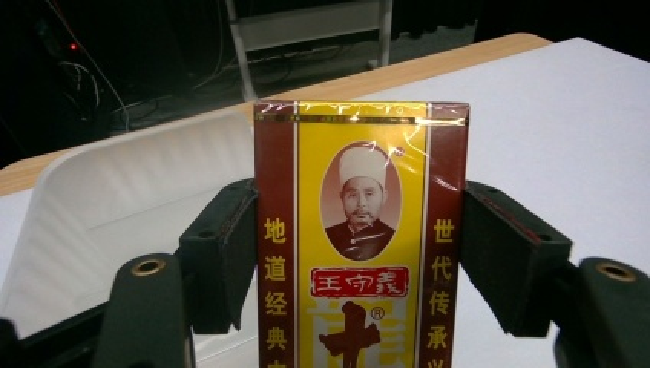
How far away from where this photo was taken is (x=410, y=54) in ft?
5.954

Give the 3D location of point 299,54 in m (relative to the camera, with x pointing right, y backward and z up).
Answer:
(-0.127, -1.776, 0.691)

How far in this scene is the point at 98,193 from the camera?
21.9 cm

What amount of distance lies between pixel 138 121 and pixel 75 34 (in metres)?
0.393

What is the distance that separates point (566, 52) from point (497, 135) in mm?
249

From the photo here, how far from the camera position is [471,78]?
16.70 inches

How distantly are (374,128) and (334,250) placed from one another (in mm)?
34

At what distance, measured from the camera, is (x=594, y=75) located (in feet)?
1.361

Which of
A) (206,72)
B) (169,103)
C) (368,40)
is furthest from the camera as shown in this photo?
(368,40)

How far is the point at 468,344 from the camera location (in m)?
0.199

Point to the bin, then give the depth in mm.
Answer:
[131,190], 232 mm

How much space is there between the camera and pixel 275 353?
94 millimetres

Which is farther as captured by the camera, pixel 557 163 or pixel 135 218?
pixel 557 163

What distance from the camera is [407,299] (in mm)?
91

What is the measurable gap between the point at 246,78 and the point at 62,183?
131.0cm

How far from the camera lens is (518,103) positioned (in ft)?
1.240

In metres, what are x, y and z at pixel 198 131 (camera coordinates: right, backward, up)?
(-0.086, -0.227, 0.036)

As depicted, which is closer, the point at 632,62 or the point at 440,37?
the point at 632,62
